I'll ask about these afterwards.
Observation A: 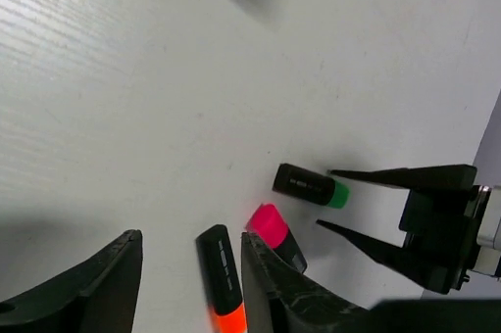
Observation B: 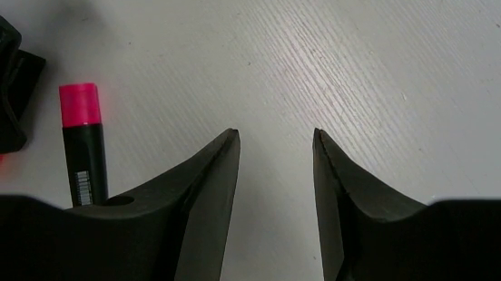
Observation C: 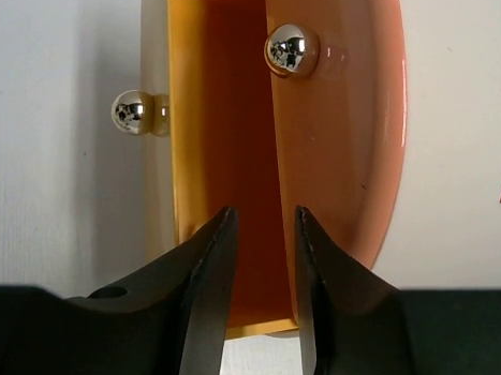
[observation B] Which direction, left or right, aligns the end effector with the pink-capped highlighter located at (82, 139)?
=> left
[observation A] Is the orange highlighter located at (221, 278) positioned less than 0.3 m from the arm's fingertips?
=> yes
